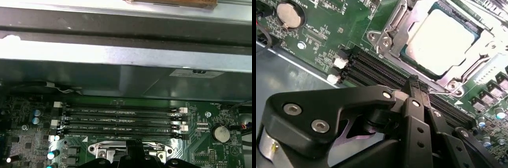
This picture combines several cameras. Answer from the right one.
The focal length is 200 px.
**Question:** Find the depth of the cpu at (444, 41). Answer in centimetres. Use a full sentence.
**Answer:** The camera is separated from the cpu at (444, 41) by 14.9 cm.

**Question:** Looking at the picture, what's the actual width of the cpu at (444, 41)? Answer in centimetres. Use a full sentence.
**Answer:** To grasp the cpu at (444, 41), the gripper must open about 4.2 cm.

